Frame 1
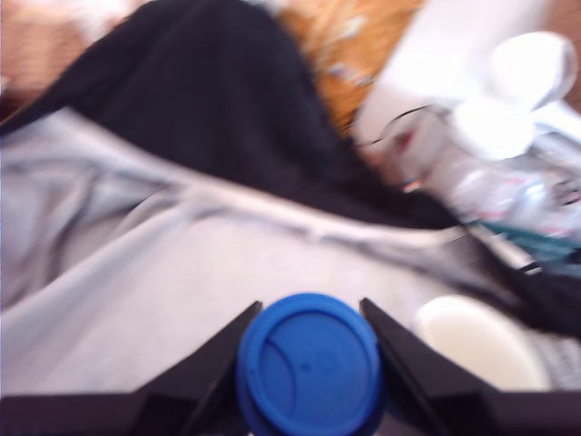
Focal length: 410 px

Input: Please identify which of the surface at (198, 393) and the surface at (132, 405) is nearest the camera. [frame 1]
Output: the surface at (132, 405)
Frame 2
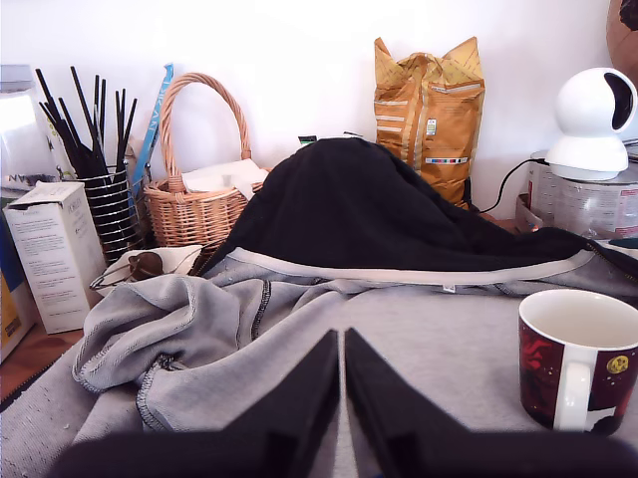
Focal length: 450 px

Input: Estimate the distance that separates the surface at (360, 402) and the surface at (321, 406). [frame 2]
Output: roughly 8 millimetres
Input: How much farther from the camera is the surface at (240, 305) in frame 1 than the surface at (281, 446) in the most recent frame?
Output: 274 millimetres
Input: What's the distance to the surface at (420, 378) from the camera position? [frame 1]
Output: roughly 83 millimetres
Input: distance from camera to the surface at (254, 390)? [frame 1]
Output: roughly 83 millimetres
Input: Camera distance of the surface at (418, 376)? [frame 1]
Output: roughly 84 millimetres
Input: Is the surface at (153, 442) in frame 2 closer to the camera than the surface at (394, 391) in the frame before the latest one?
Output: yes
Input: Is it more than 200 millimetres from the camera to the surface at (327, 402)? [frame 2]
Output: no
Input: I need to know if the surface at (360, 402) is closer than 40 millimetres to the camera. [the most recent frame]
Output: no
